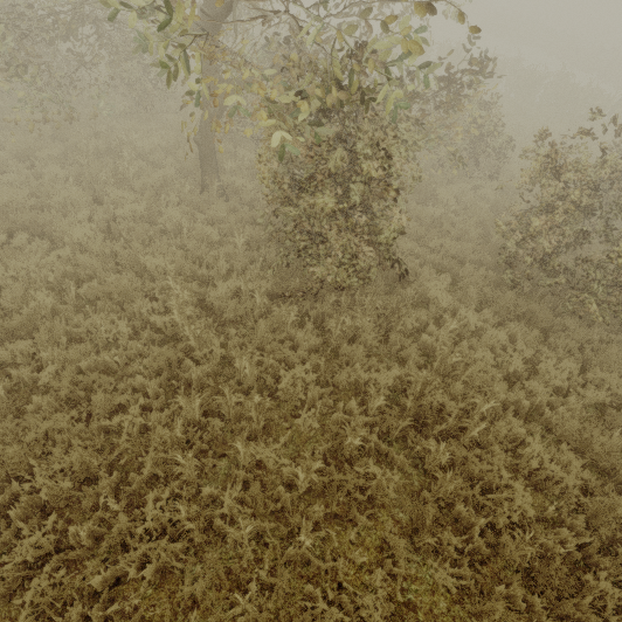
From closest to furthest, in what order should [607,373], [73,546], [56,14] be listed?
[73,546] < [607,373] < [56,14]

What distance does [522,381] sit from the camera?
6.69 metres

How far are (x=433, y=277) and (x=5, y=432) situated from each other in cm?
765

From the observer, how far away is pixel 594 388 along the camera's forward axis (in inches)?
259

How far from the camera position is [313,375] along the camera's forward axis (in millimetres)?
5798

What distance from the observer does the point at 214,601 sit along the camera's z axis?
12.3 ft

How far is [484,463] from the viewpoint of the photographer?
5.02 metres

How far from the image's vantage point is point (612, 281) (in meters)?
6.56

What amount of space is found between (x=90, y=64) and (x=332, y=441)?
10.9 m

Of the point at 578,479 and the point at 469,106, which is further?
the point at 469,106

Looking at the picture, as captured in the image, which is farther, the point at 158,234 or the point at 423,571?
the point at 158,234

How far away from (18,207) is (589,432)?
453 inches

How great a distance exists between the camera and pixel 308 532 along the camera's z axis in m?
4.13

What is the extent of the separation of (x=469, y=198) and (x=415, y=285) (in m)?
4.90

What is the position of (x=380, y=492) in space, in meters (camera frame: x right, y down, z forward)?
(0.93, 2.41, 4.92)

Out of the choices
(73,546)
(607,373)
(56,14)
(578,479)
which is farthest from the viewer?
(56,14)

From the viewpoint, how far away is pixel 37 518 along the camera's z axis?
14.3ft

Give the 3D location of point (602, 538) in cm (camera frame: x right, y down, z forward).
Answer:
(403, 314, 505)

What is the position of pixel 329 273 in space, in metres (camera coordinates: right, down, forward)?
(0.31, -0.64, 6.28)

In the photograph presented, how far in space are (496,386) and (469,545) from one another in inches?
98.2

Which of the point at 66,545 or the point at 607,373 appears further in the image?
the point at 607,373

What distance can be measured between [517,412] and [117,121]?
13.9 metres

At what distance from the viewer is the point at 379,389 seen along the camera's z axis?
6.37 metres
